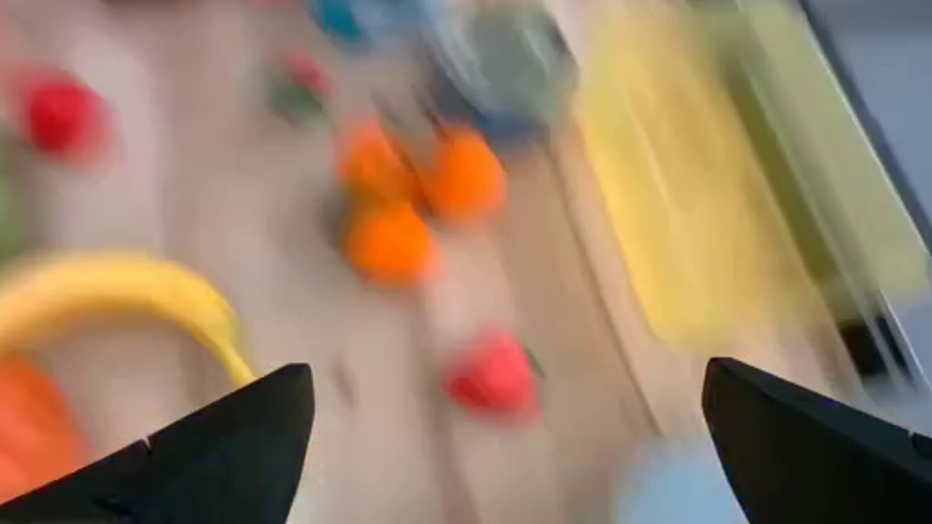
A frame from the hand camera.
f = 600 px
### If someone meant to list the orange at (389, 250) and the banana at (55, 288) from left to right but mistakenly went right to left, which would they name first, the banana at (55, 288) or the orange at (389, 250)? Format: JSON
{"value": "the orange"}

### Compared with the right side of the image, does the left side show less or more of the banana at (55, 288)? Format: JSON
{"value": "more"}

